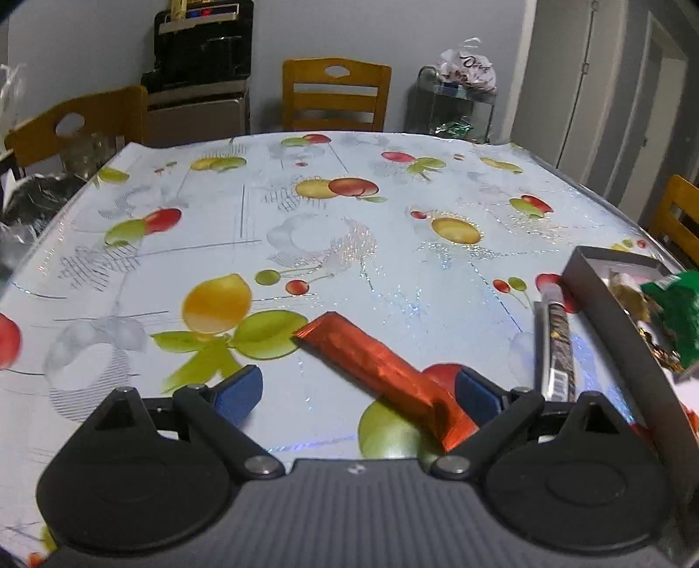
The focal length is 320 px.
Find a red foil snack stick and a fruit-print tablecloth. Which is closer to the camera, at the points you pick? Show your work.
Red foil snack stick: at (376, 363), depth ~ 18.0 cm
Fruit-print tablecloth: at (332, 245), depth ~ 28.5 cm
Depths: 18.0 < 28.5
Answer: red foil snack stick
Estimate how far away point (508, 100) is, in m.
1.376
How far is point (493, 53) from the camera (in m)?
1.179
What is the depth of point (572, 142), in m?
1.809
